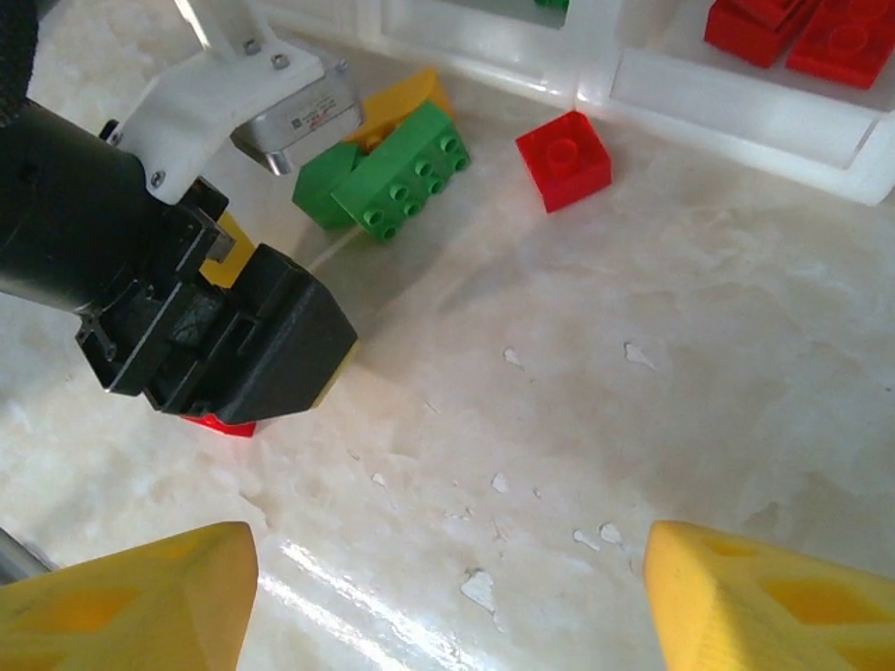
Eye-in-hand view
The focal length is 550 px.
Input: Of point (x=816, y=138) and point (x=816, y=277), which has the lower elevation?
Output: point (x=816, y=277)
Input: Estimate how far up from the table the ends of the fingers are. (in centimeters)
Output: 14.0 centimeters
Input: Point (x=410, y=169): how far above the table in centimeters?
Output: 2.7 centimeters
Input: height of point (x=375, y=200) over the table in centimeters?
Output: 2.9 centimeters
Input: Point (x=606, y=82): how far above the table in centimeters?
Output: 3.9 centimeters
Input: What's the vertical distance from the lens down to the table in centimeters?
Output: 23.5 centimeters
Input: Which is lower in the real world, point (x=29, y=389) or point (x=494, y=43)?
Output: point (x=29, y=389)
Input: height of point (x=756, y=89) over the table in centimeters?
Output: 4.5 centimeters
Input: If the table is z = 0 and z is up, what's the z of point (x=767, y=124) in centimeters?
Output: 3.8 centimeters
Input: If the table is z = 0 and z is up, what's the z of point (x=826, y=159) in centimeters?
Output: 3.4 centimeters
